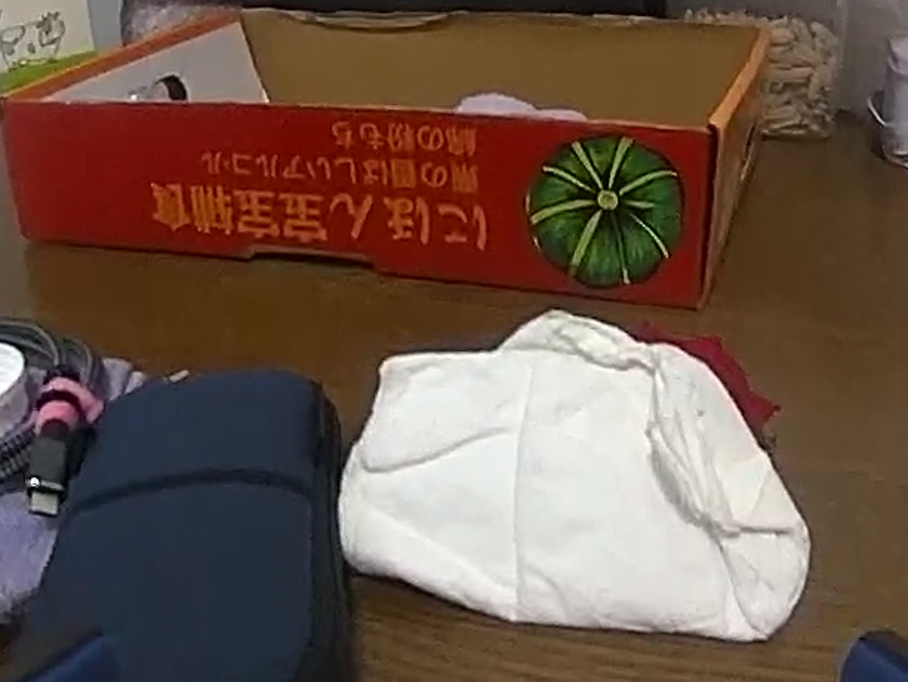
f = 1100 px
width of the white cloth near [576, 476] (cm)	10.8
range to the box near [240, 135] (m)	0.431
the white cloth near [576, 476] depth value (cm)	26.4
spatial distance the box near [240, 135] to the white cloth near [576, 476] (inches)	9.4
